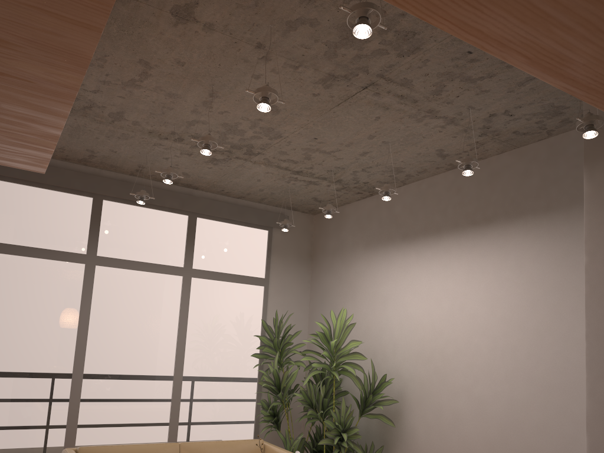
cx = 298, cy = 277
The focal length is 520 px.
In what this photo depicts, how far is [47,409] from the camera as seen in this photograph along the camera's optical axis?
4.97m

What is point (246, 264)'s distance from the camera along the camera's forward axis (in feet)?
20.3

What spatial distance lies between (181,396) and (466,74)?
424cm

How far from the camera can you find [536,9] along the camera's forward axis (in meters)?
1.60

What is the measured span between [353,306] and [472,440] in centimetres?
204

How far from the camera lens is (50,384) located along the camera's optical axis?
5006 mm

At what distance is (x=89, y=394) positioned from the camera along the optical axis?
204 inches

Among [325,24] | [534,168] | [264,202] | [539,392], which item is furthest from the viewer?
[264,202]

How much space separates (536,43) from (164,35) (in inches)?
79.7

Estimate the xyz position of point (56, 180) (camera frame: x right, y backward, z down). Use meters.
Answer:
(-2.38, -5.14, -0.95)

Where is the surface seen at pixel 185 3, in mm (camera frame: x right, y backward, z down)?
(-570, -2638, -1384)

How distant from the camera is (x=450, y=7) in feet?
5.32

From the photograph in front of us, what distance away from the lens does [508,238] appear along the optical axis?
164 inches

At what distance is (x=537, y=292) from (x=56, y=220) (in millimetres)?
4406

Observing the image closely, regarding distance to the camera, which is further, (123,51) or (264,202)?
(264,202)

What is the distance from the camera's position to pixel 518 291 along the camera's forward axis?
158 inches

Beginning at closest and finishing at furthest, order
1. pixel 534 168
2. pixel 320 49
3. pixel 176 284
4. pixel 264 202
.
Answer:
pixel 320 49
pixel 534 168
pixel 176 284
pixel 264 202

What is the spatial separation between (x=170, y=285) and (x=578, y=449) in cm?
409

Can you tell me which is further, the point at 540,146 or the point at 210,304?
the point at 210,304

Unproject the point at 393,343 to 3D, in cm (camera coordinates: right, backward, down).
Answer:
(95, -517, 66)

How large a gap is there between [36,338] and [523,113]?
4615 mm

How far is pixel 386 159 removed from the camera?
462cm
